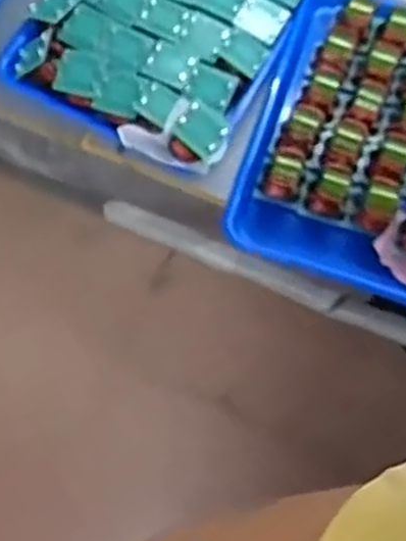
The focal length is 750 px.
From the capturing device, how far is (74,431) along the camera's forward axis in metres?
1.541

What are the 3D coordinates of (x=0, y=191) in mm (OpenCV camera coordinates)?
(-423, -166, 1547)

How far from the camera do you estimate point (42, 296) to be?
1564 millimetres

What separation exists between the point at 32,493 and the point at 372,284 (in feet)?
3.480

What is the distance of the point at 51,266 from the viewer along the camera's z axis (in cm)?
155.4

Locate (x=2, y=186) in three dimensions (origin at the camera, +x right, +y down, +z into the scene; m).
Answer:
(-0.418, -0.176, 1.542)

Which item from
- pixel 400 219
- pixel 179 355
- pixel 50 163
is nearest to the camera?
pixel 400 219

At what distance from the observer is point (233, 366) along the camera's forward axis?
1395mm

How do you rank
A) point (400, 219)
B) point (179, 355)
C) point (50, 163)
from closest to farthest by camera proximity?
point (400, 219) < point (50, 163) < point (179, 355)

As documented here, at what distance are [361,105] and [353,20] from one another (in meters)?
0.113

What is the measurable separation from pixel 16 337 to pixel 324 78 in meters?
1.012

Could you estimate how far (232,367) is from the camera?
54.98 inches

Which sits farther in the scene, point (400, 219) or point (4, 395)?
point (4, 395)

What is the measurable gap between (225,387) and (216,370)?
1.42 inches

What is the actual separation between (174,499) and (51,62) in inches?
38.92

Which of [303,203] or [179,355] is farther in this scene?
[179,355]

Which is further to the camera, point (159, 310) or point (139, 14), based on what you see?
point (159, 310)

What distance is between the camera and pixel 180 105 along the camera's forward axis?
71.5 centimetres

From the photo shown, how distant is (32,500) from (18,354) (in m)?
0.293

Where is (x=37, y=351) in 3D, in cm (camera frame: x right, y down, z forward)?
(-34.3, 16.6, 154.8)

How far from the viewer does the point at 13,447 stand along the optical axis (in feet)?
5.092

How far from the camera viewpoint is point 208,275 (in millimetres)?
1396

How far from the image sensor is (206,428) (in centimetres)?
144.5
